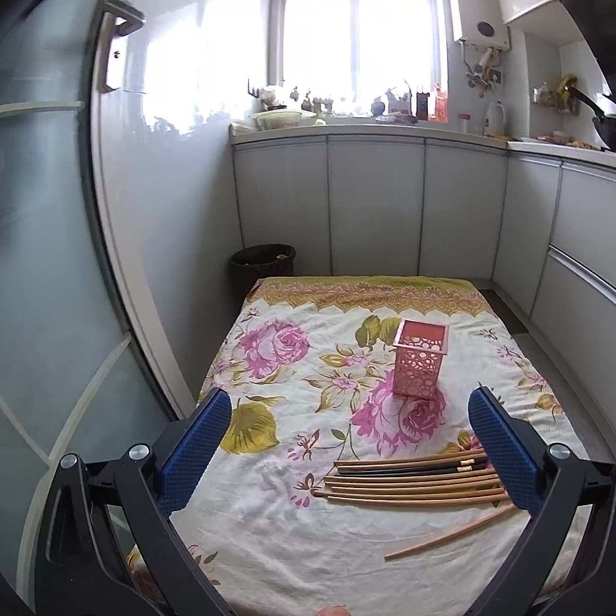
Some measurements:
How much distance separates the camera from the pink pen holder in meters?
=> Roughly 0.45 meters.
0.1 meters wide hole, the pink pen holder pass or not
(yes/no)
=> Yes.
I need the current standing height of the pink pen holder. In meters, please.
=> Roughly 0.10 meters.
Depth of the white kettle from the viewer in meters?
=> Roughly 1.31 meters.
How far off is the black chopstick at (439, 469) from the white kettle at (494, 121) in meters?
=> Roughly 1.80 meters.
